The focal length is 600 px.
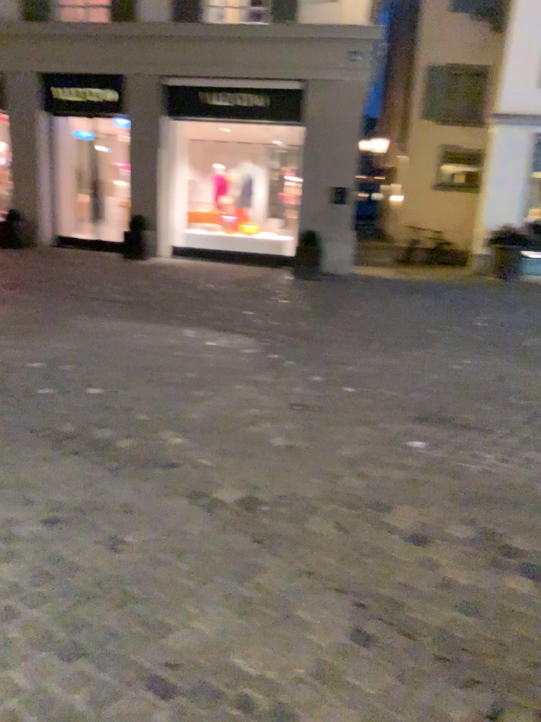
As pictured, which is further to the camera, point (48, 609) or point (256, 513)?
point (256, 513)

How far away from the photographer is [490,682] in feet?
5.77

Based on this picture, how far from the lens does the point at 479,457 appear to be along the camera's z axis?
3.27 m

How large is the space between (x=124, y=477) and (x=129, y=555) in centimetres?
66

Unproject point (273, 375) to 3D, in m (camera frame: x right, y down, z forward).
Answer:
(0.03, 0.16, 4.45)

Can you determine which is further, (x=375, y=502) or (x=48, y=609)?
(x=375, y=502)

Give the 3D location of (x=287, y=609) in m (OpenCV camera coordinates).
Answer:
(0.06, 0.85, 2.00)

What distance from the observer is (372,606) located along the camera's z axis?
2033 mm

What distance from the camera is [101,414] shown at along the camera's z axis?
3564 millimetres

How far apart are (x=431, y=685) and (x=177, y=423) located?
211 cm

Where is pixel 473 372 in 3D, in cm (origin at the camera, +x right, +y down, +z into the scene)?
(167, 16, 490)

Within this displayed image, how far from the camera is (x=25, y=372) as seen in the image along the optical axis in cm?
419

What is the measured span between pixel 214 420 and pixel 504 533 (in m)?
1.72

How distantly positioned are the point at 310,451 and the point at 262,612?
4.31ft

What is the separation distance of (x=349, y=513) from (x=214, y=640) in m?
0.96

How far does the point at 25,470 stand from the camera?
2.83 m

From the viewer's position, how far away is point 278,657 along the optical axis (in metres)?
1.78

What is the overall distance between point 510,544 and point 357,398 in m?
1.74

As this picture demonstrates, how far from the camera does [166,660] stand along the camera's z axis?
68.2 inches

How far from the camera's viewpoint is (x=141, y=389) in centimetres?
401
